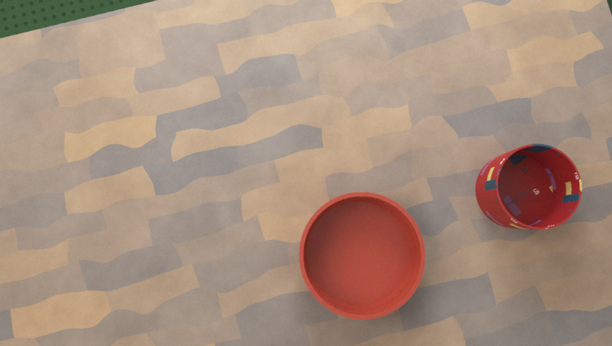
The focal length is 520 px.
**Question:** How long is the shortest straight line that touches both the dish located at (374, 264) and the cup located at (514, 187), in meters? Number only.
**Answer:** 0.07

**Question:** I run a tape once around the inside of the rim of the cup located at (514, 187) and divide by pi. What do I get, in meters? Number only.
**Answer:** 0.07

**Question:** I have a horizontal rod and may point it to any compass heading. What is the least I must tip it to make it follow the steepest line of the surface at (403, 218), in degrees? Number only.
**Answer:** 84

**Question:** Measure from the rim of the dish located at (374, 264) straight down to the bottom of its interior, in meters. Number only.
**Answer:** 0.03

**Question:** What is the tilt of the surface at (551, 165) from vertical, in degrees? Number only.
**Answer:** 1

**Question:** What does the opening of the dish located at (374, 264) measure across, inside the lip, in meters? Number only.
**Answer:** 0.10

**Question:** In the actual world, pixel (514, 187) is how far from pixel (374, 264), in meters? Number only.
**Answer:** 0.15

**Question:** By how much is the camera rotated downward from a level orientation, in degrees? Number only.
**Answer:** 84

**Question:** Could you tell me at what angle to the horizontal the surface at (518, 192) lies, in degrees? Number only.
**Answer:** 0

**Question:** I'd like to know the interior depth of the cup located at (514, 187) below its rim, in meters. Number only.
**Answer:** 0.05

